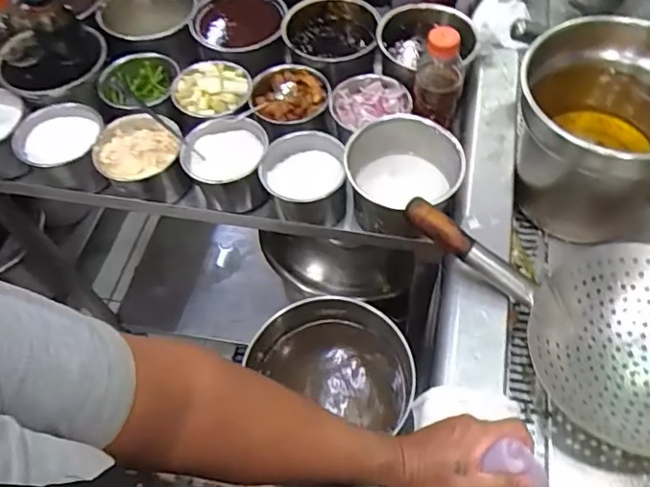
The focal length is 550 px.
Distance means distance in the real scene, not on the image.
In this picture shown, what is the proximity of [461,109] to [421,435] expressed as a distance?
512 millimetres

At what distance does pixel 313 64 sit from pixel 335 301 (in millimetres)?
385

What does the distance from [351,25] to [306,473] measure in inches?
29.32

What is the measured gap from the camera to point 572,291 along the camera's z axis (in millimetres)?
665

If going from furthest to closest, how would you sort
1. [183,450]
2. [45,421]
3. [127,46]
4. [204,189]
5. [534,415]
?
[127,46]
[204,189]
[534,415]
[183,450]
[45,421]

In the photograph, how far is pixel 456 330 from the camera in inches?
25.48

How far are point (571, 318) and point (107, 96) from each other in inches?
28.92

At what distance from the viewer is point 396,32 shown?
0.962 m

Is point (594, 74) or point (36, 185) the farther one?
point (36, 185)

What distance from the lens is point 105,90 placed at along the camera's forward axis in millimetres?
865

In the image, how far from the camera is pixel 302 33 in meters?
0.924

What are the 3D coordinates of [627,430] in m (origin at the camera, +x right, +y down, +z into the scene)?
(0.320, 0.199, 0.565)

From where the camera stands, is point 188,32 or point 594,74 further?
point 188,32

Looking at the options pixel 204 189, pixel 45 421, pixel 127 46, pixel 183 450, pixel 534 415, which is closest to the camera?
pixel 45 421

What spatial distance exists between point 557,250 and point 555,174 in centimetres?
10.8

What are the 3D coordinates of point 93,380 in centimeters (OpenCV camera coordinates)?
(-13.3, 7.9, 33.1)

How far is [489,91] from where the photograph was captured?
86.7cm

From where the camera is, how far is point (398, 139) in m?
0.789

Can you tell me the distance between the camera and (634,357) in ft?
2.093

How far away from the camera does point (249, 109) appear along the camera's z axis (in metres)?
0.827

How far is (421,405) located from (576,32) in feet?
1.635

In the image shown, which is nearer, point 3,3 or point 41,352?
point 41,352

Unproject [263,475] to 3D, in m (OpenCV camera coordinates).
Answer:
(-0.050, 0.190, 0.458)
